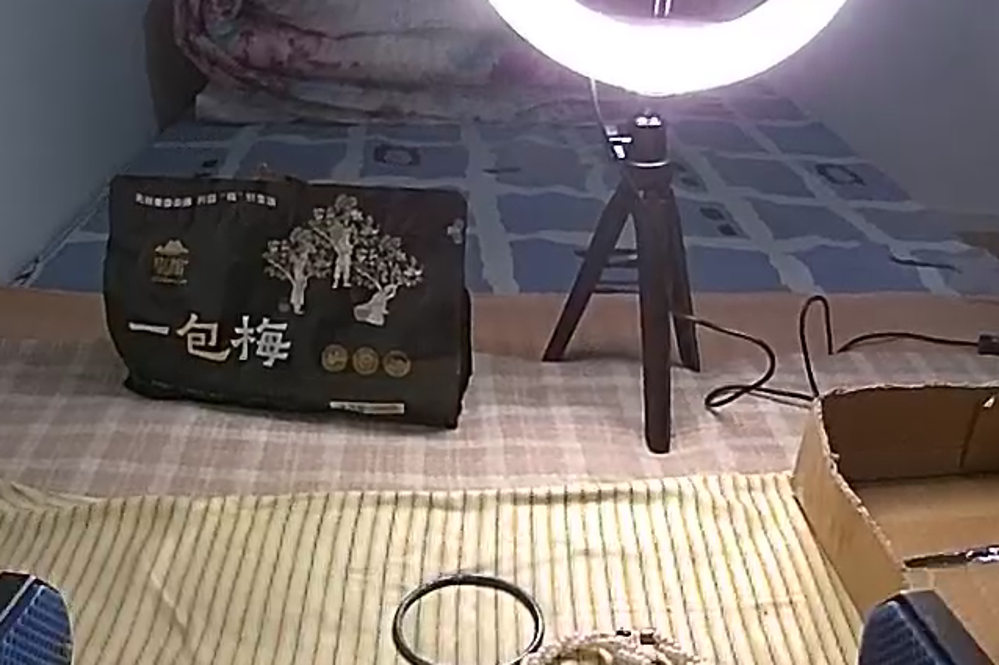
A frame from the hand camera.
<question>The dark printed bag located at (290, 309) is the target. Which way does the black tripod located at (653, 229) have to move in the image to reach it, right or left?</question>
<answer>left</answer>
<question>To get the black tripod located at (653, 229) over to the yellow striped cloth located at (138, 582), would it have to go right or left in the image?</question>
<answer>left</answer>
<question>Toward the yellow striped cloth located at (138, 582) in the image: is the black tripod located at (653, 229) moved up or down?</question>
<answer>down</answer>
<question>If the dark printed bag located at (290, 309) is your reference, is the yellow striped cloth located at (138, 582) up or down in this image?</question>
<answer>down</answer>
<question>Would the dark printed bag located at (290, 309) be narrow enough to fit between fingers spread 200 mm apart?</question>
<answer>yes</answer>
